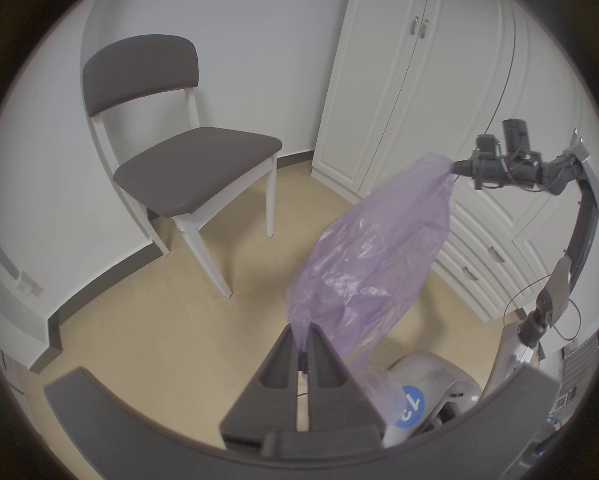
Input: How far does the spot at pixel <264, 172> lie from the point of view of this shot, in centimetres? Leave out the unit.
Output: 45.2
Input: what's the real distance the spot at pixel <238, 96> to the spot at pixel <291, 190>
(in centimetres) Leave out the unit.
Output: 62.7
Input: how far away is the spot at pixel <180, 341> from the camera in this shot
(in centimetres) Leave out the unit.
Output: 41.7
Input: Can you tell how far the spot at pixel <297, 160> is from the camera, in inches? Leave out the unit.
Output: 49.2
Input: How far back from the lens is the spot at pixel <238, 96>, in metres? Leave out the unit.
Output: 0.615
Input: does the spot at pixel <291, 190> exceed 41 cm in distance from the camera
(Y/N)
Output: Y.
